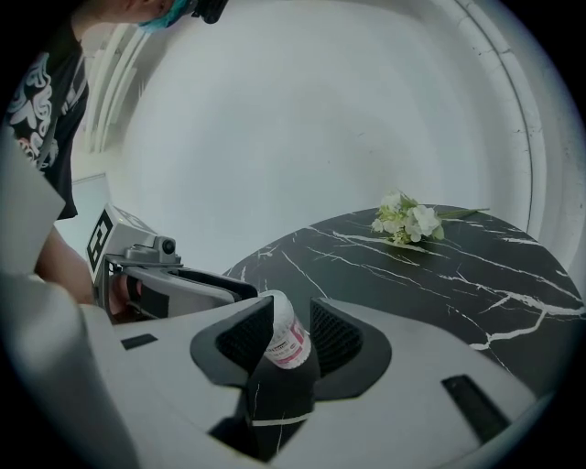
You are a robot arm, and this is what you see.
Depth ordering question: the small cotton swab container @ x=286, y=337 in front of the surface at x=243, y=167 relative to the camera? yes
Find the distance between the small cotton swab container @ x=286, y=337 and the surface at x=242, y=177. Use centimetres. around 67.5 cm
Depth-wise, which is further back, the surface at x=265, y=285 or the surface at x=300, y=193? the surface at x=300, y=193
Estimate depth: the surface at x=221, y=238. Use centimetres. around 77.2 cm
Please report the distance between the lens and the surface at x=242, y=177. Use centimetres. around 62.3 cm
